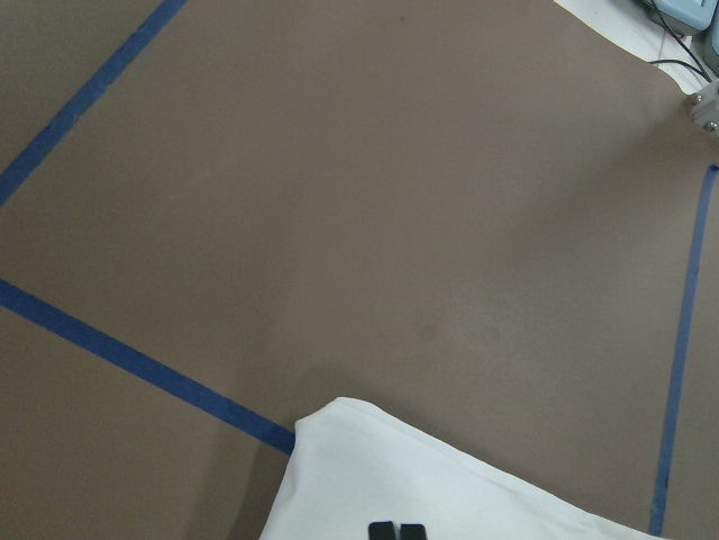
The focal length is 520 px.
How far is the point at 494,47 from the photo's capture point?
389 millimetres

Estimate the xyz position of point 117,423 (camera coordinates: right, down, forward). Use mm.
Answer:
(-107, 66, 231)

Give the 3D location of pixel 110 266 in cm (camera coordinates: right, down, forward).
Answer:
(-12.0, -0.3, 25.1)

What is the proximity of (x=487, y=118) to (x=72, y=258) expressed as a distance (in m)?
0.27

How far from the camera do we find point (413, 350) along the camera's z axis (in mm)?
290

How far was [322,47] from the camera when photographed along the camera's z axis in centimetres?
33.6

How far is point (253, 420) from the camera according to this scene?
25.1 cm

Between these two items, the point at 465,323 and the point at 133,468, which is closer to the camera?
the point at 133,468

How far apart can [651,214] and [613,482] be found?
19.8 cm

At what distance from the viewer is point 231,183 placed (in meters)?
0.28

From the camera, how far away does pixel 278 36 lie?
327mm

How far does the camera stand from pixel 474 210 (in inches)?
13.20

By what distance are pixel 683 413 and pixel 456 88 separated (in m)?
0.26

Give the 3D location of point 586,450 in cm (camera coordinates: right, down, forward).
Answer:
(13.4, 10.4, 30.7)

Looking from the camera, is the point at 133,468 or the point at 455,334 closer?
the point at 133,468

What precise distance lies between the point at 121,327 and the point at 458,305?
18.2 centimetres

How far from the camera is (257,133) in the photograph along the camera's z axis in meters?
0.30

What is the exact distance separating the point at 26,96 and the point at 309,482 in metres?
0.24

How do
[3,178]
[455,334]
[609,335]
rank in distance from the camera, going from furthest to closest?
[609,335] → [455,334] → [3,178]

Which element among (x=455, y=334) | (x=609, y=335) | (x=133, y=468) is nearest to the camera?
(x=133, y=468)

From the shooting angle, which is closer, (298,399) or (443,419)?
(298,399)

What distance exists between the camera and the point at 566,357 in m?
0.32

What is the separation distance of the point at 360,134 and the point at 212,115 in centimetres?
8.8
